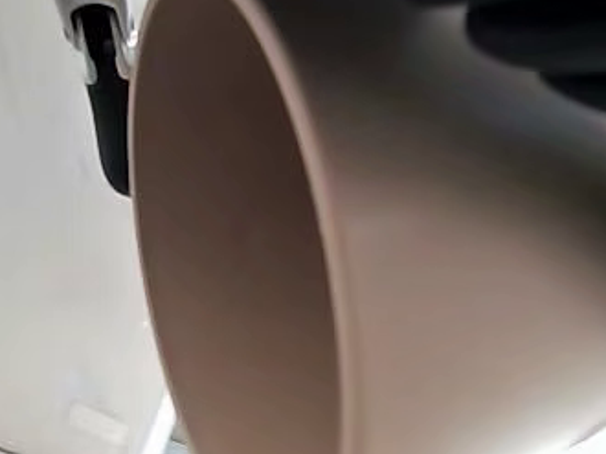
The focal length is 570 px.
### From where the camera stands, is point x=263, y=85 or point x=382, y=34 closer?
point x=382, y=34

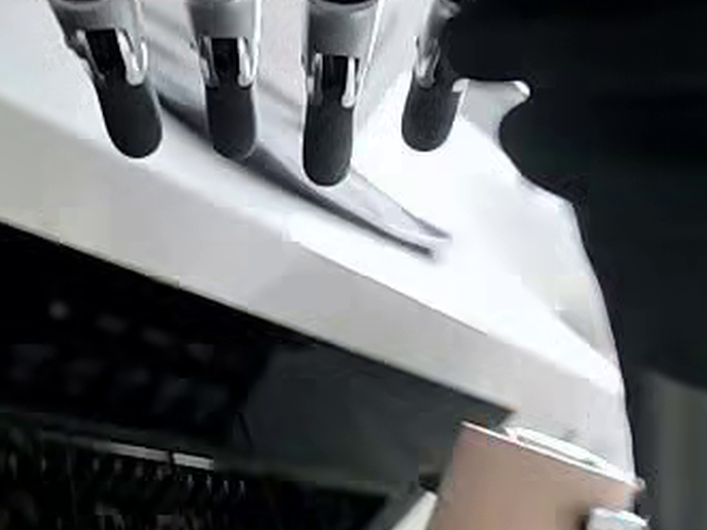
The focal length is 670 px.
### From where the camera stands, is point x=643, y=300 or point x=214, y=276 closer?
point x=643, y=300

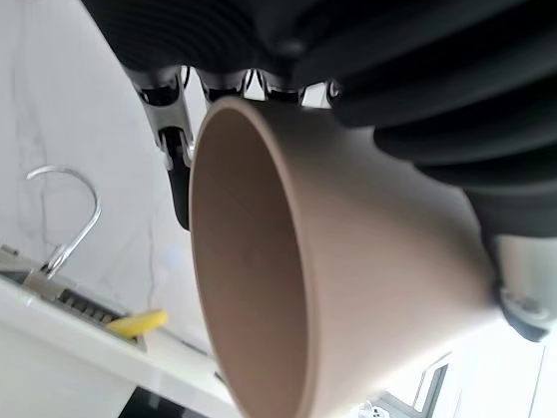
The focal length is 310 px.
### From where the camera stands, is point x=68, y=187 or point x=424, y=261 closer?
point x=424, y=261

